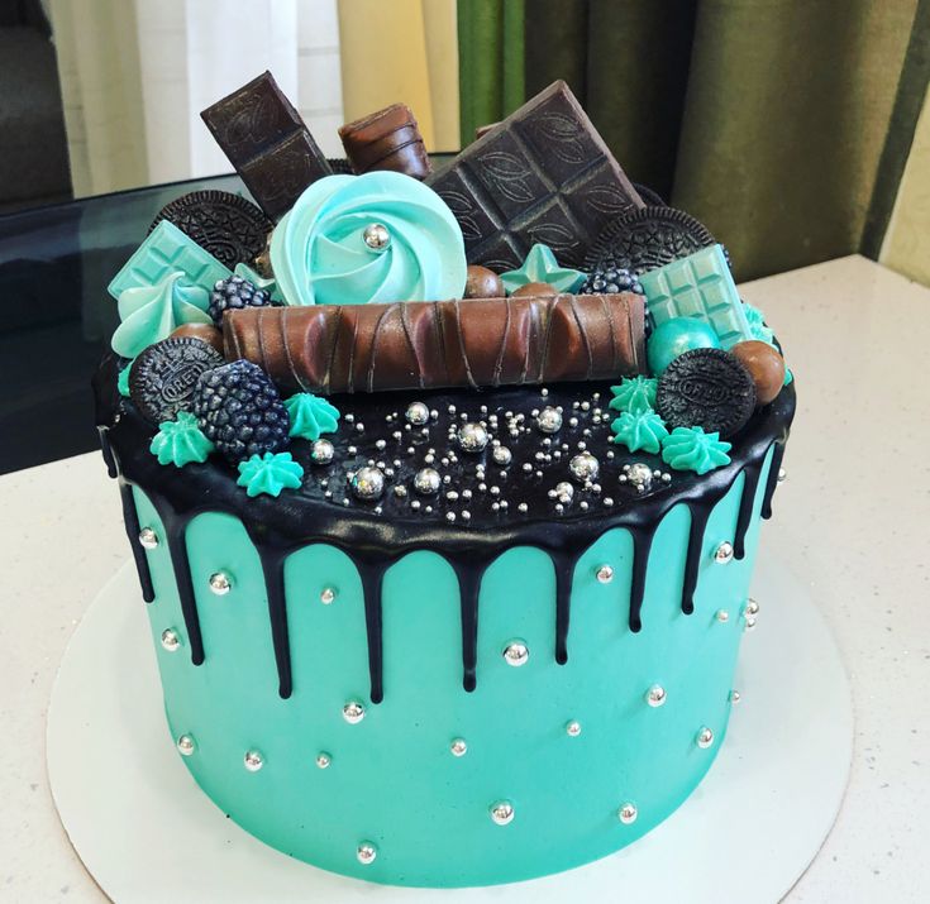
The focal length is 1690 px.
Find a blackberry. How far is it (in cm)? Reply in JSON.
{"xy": [241, 411], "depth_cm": 43.0}
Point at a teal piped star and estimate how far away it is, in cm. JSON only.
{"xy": [543, 272], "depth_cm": 50.8}
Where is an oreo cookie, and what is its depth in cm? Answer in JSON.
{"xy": [647, 240], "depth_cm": 51.0}
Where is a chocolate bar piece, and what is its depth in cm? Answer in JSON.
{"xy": [439, 343], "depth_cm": 45.8}
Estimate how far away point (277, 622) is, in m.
0.429
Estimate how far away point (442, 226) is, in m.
0.486
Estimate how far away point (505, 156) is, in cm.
51.6
